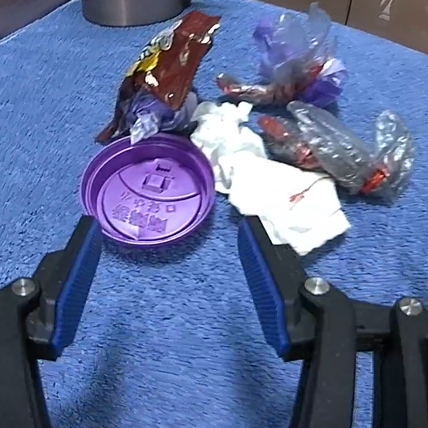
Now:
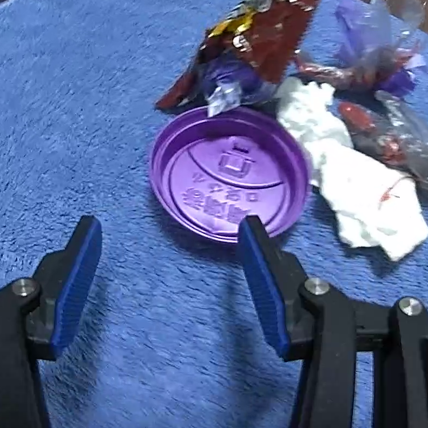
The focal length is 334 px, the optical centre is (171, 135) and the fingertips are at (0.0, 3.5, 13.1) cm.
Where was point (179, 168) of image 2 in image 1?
[111, 189]
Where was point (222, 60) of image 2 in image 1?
[138, 95]
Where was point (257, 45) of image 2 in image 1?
[165, 79]
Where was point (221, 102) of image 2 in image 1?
[141, 131]
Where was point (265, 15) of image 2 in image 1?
[169, 53]
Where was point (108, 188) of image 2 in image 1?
[55, 209]
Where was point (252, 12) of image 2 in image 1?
[158, 52]
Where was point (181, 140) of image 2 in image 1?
[112, 166]
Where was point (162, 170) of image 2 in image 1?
[96, 192]
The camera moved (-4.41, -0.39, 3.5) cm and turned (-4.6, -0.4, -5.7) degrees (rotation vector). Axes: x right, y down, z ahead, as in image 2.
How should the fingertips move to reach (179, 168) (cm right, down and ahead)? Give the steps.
Same point in image 1: (111, 189)
Lens distortion: small
With the camera's turn undone = (111, 189) rotated by (4.6, 0.4, 5.7) degrees = (110, 156)
Disparity in x = 110 - 179 = -69 px
Pixels from centre = 110 - 171 = -61 px
Depth = (focal length * move right - pixels from centre * move ahead) / disparity = (334 * (-4.41) - (-61) * 3.5) / (-69) = (-1472.94 - (-213.5)) / (-69) = -1259.44 / (-69) = 18.3 cm
Right of the camera = (x - centre x) * depth / focal length = (179 - 171) * 18.3 / 334 = 0.4 cm
Down from the camera = (y - centre y) * depth / focal length = (168 - 135) * 18.3 / 334 = 1.8 cm
From the fingertips = (right, down, depth) - fingertips = (0.4, 1.8, 18.3) - (0.0, 3.5, 13.1) = (0.4, -1.7, 5.2) cm
Between the fingers? no
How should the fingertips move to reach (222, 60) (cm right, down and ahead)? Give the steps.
Same point in image 1: (138, 95)
Lens distortion: small
With the camera's turn undone = (138, 95) rotated by (4.6, 0.4, 5.7) degrees = (145, 65)
Disparity in x = 145 - 222 = -77 px
Pixels from centre = 145 - 171 = -26 px
Depth = (focal length * move right - pixels from centre * move ahead) / disparity = (334 * (-4.41) - (-26) * 3.5) / (-77) = (-1472.94 - (-91)) / (-77) = -1381.94 / (-77) = 17.9 cm
Right of the camera: about 2.8 cm
Down from the camera: about -4.2 cm
From the fingertips = (right, down, depth) - fingertips = (2.8, -4.2, 17.9) - (0.0, 3.5, 13.1) = (2.8, -7.7, 4.8) cm
Between the fingers? no
